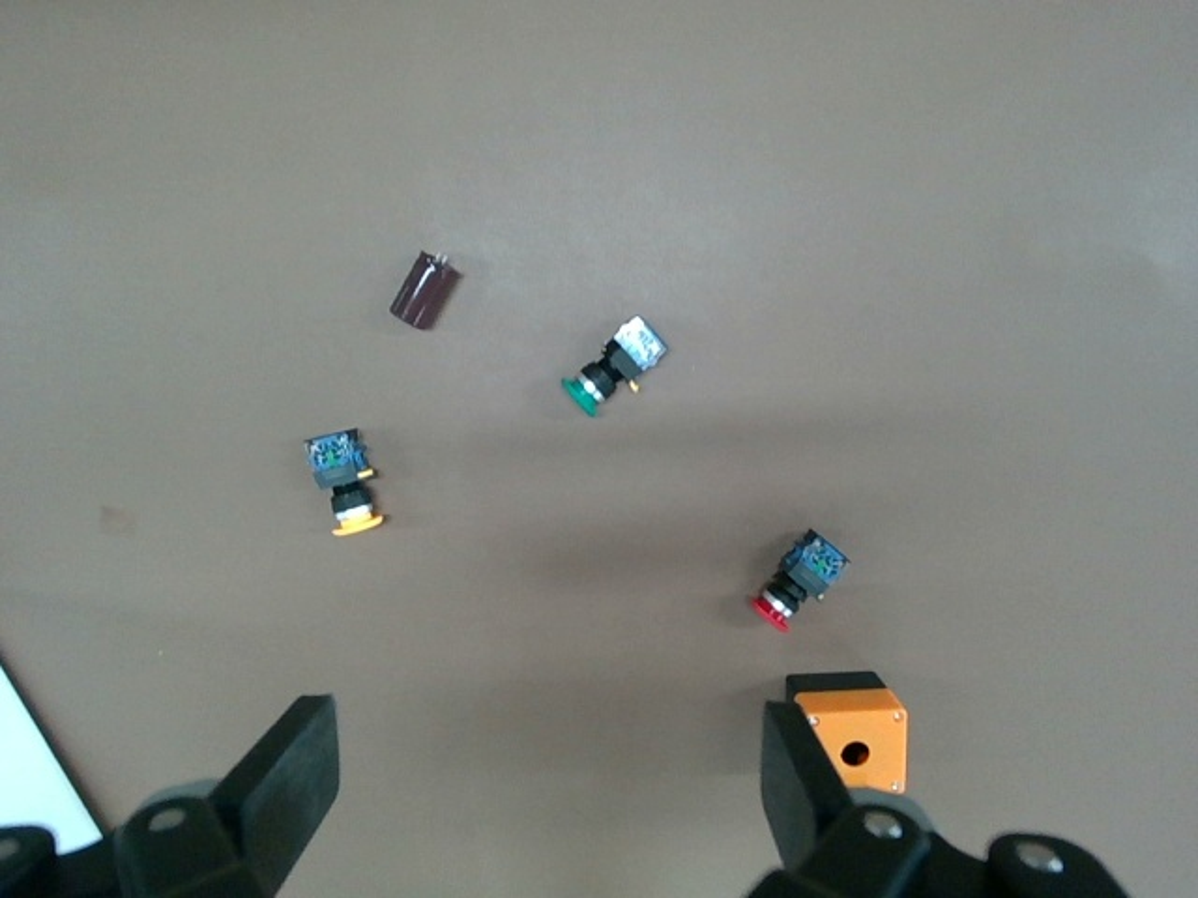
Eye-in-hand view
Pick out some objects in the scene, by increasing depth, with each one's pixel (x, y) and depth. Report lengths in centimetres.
1. dark brown cylinder: [420, 300]; 53.0 cm
2. orange block: [863, 732]; 54.4 cm

